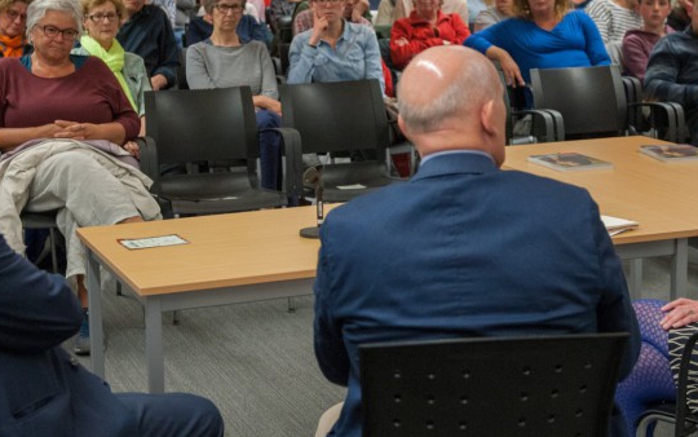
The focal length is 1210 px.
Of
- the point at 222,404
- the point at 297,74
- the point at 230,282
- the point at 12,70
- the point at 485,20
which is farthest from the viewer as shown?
the point at 485,20

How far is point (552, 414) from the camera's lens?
2.04m

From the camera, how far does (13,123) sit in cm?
497

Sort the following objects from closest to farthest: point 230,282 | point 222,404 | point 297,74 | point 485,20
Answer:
point 230,282
point 222,404
point 297,74
point 485,20

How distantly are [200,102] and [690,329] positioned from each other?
3035 mm

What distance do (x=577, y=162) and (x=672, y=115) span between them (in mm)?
1818

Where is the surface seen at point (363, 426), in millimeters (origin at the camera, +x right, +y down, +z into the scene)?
(25, 344, 2038)

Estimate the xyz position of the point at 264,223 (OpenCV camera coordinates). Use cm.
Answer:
(-25, 1, 361)

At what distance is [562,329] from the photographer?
6.74 feet

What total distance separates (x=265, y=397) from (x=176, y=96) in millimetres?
1648

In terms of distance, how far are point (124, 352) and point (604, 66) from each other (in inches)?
113

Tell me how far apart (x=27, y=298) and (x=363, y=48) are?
445 centimetres

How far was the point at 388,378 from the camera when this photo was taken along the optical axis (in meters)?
1.97

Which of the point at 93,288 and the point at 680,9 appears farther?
the point at 680,9

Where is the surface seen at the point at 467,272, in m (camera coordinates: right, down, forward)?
(0.19, 0.09, 1.99)

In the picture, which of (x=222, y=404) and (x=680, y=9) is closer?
(x=222, y=404)

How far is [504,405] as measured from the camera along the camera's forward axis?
2.01m

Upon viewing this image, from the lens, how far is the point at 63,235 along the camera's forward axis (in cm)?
493

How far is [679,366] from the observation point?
110 inches

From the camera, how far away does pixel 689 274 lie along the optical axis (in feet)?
19.0

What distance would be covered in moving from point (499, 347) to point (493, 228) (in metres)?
0.20

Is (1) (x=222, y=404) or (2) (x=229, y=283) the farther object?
(1) (x=222, y=404)

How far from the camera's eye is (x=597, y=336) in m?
1.98
